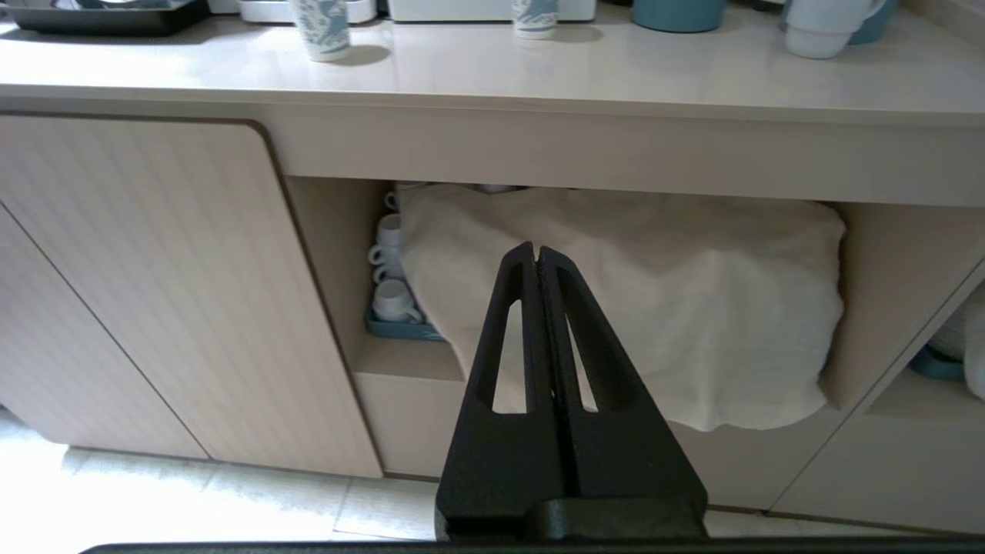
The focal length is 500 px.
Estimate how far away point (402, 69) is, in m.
0.562
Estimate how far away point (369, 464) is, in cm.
105.0
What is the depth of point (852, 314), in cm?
77.1
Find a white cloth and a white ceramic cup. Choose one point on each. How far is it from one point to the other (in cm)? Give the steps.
White cloth: at (709, 270), depth ≈ 75.1 cm
White ceramic cup: at (395, 308), depth ≈ 88.7 cm
Offset across the image ≈ 50.3 cm
Depth offset = 88.7 − 75.1 = 13.6 cm
Straight-line distance = √(offset across the image² + depth offset²) = √(50.3² + 13.6²) = 52.1 cm
